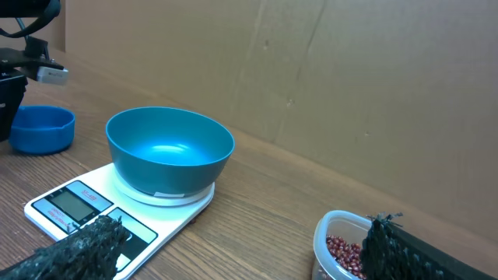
Question: If the robot turned its wrist camera as little as possible so that the white scale seen at (96, 194) just slipped out of view, would it turn left or right?
(A) left (B) right
Answer: B

Question: What sign is the bright-blue bowl seen at (172, 146)'s horizontal offset from centre if rightward counts as positive, positive or negative?
(A) negative (B) positive
Answer: A

